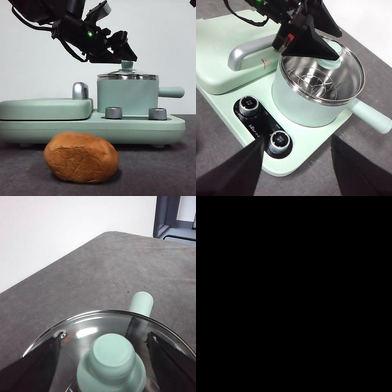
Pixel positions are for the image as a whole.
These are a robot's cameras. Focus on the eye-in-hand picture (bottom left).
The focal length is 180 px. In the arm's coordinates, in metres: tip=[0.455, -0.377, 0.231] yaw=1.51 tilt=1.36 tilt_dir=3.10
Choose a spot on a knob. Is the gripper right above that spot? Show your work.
Knob: pixel (112, 362)
Spot straight below the gripper: (106, 344)
Gap right in the picture: about 0.004 m
Gap up in the picture: about -0.014 m
Picture right, in the arm's axes = (cos(yaw), sin(yaw)) = (cos(1.51), sin(1.51)) = (0.061, 0.998)
Picture up, in the arm's axes = (-sin(yaw), cos(yaw)) = (-0.998, 0.061)
Move = gap right * picture right + gap up * picture up = 0.004 * (0.061, 0.998) + (-0.014) * (-0.998, 0.061) = (0.014, 0.003) m
Goal = tip + move = (0.455, -0.377) + (0.014, 0.003) = (0.469, -0.374) m
Distance to move = sqrt(0.014^2 + 0.003^2) = 0.014 m
Lined up (within 0.02 m)? 0.014 < 0.02, so yes
